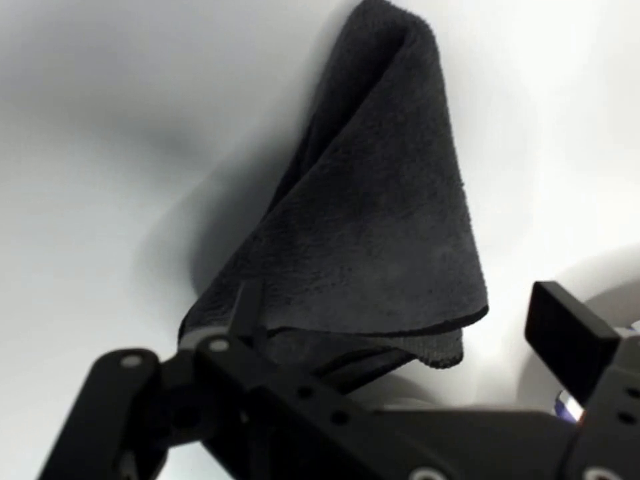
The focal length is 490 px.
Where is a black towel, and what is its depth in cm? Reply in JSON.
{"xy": [359, 249], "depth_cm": 21.1}
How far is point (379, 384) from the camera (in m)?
0.264
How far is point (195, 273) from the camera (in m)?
0.243
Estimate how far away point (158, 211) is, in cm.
23.2
